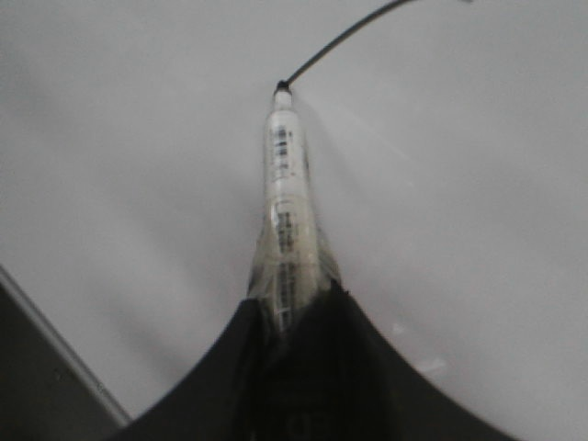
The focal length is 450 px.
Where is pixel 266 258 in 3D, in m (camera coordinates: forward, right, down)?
(0.126, -0.007, 0.014)

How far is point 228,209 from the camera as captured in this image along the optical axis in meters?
0.192

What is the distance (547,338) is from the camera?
0.468 feet

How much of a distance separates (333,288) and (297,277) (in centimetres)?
1.0

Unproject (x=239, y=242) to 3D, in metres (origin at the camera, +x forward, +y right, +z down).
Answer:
(0.190, -0.022, 0.014)

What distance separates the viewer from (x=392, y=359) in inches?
3.16

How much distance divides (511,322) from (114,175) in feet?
0.556

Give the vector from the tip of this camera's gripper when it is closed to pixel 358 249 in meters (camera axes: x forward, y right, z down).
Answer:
(0.051, 0.022, -0.017)

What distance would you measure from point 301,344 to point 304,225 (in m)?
0.043

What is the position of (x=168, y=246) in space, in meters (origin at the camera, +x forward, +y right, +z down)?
(0.194, -0.052, 0.016)

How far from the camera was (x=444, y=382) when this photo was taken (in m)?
0.156

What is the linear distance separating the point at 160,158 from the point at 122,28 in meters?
0.067

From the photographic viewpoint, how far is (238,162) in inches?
7.49

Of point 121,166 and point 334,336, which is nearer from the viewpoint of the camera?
point 334,336

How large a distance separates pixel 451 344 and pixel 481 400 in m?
0.020

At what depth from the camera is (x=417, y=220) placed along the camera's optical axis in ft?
0.522

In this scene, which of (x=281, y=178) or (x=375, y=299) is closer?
(x=281, y=178)

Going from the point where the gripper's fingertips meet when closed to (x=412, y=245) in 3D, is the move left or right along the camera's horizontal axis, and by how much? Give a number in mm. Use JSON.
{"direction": "right", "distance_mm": 40}

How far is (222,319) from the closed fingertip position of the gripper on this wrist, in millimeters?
72

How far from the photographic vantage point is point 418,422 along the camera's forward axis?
63 mm

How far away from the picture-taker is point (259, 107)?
0.183 m

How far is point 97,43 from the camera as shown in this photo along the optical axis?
0.712 ft

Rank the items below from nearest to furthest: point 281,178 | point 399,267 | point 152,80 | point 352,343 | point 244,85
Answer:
point 352,343 → point 281,178 → point 399,267 → point 244,85 → point 152,80

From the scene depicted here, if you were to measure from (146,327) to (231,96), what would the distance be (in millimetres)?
100

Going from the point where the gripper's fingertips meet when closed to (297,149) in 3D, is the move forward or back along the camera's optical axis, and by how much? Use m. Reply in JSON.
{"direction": "forward", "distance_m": 0.033}

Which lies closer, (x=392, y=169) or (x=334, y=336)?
(x=334, y=336)

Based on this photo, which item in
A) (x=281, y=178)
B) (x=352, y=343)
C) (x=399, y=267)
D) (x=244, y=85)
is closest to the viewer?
(x=352, y=343)
